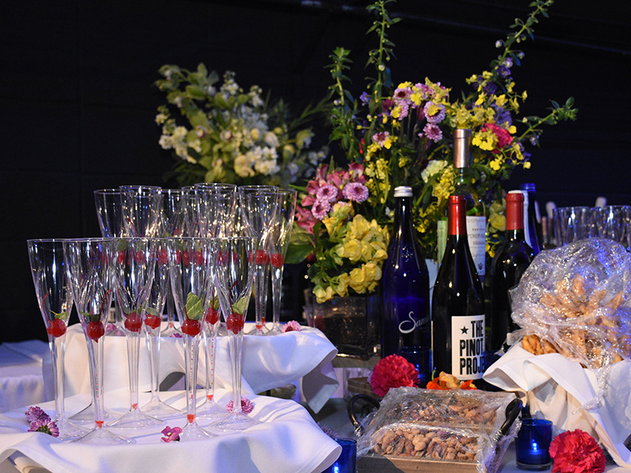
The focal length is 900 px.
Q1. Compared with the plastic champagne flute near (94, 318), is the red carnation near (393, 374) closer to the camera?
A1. no

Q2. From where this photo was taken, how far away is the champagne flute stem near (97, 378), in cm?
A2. 92.6 cm.

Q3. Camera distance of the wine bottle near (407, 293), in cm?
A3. Somewhere near 128.1 cm.

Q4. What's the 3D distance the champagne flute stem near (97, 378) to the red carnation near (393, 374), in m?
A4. Looks like 0.388 m.

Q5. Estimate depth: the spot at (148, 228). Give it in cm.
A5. 116.6 cm or so.

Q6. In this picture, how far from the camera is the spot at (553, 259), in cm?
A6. That's 112.9 cm.

